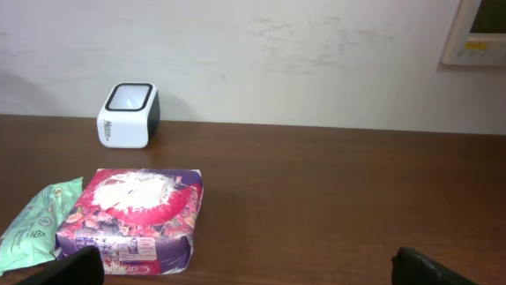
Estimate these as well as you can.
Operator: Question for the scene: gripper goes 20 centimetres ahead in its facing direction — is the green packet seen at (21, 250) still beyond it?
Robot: no
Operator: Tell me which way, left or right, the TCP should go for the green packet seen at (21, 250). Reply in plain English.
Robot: My answer: left.
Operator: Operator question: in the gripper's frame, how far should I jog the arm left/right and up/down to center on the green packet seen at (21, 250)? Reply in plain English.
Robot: It's 21.4 centimetres left and 12.3 centimetres down in the gripper's frame.
